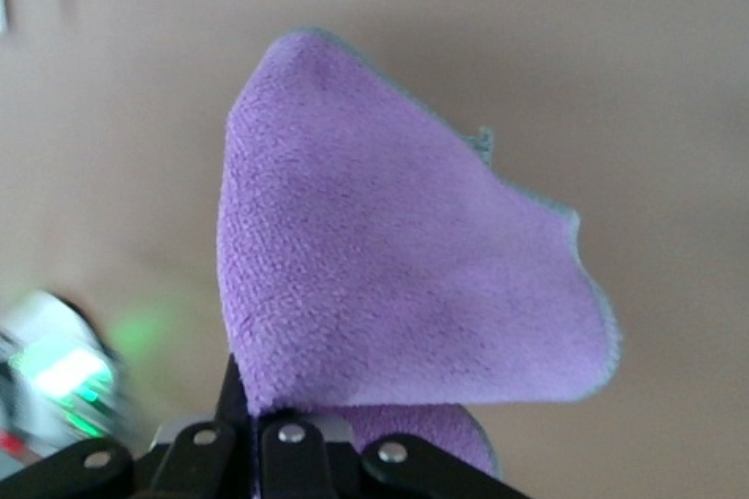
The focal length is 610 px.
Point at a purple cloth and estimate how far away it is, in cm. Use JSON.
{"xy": [391, 275], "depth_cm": 14.8}
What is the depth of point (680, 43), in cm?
40.5
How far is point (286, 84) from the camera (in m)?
0.168
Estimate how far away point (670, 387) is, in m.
0.467
